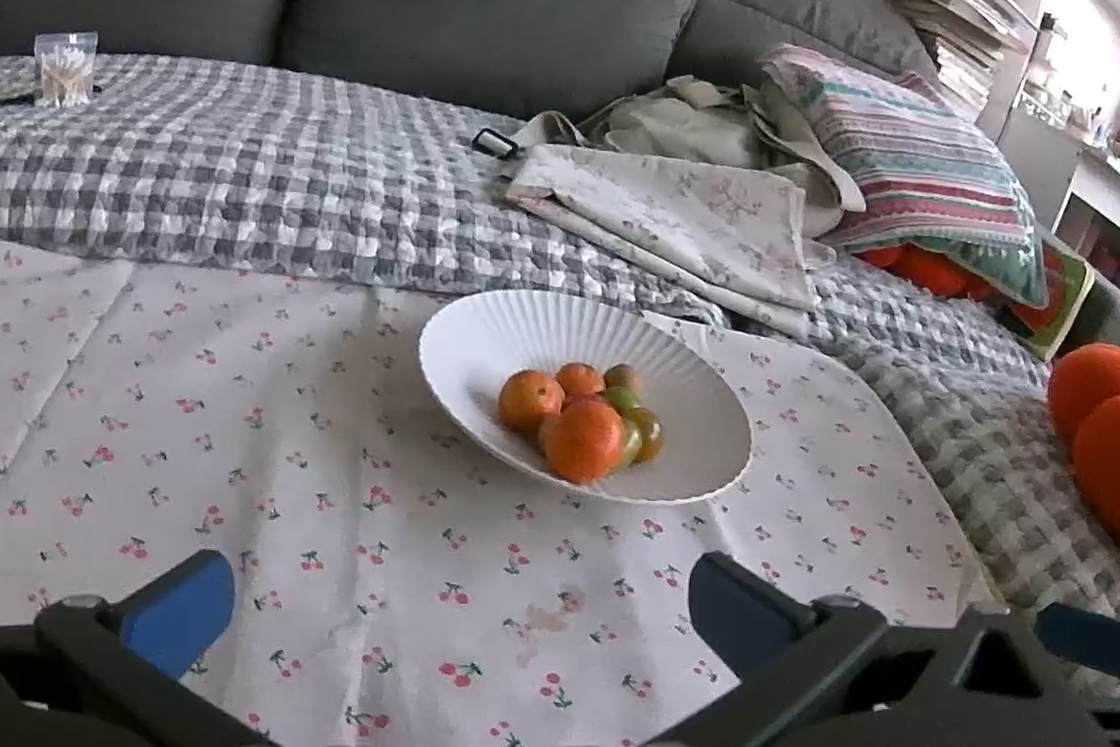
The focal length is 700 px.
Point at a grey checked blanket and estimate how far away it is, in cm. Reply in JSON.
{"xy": [195, 160], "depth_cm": 52.8}
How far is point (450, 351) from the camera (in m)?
0.432
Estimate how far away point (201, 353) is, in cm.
42.8
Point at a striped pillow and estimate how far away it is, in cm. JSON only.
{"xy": [939, 186], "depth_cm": 65.9}
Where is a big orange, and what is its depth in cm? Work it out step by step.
Location: (583, 441)
Endpoints: (553, 471), (617, 414)
Span in pixels = √((617 - 553)² + (471 - 414)²) = 86 px
Physical span ≈ 4.3 cm
Depth = focal length × physical span / span in pixels = 700 × 4.3 / 86 = 35.0 cm
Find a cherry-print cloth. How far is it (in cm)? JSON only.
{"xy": [33, 428], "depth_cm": 34.1}
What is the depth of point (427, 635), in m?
0.298
